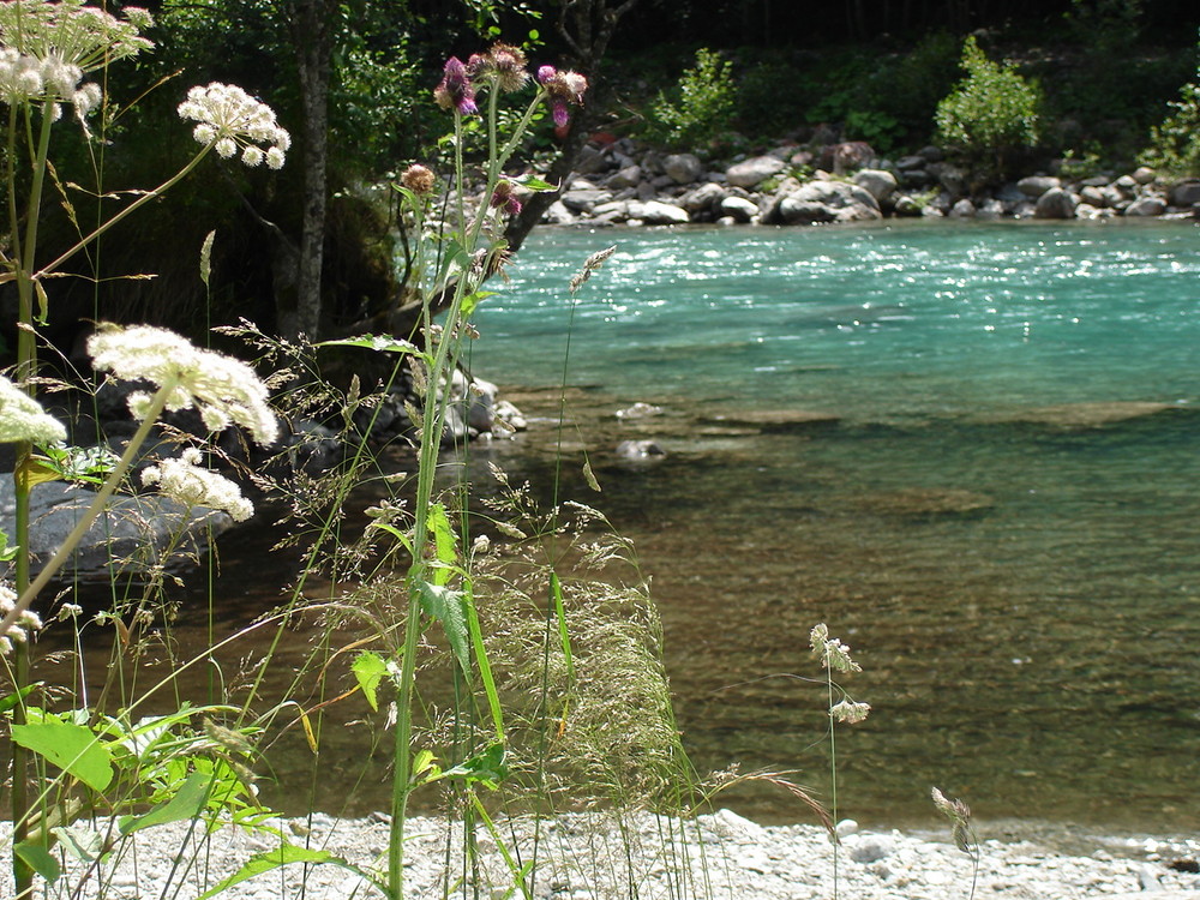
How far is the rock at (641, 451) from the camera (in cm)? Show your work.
Edge pixels: (615, 451), (665, 450)
True span ≈ 28.6 cm
Apparent span = √((665 − 615)² + (451 − 450)²) = 50 px
Focal length ≈ 1240 px
Depth = focal length × true span ÷ apparent span = 1240 × 28.6 ÷ 50 = 709.3 cm
